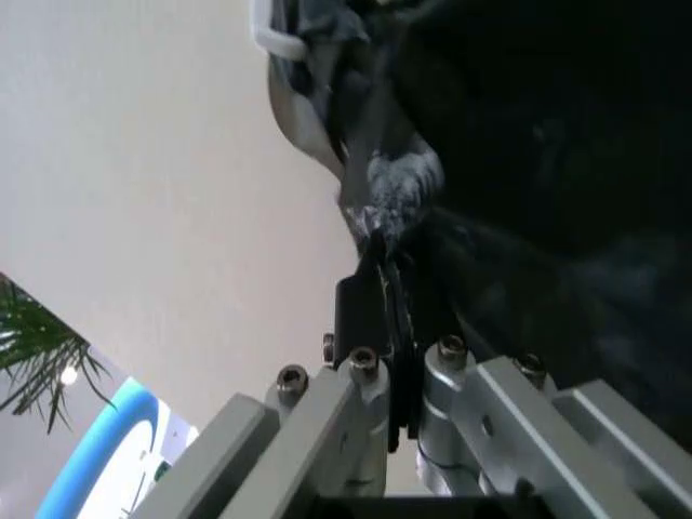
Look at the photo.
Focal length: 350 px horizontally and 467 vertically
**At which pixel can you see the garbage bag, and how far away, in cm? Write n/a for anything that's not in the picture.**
(540,162), 15 cm

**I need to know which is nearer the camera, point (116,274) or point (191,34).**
Point (191,34)

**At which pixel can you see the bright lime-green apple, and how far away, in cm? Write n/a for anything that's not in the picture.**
n/a

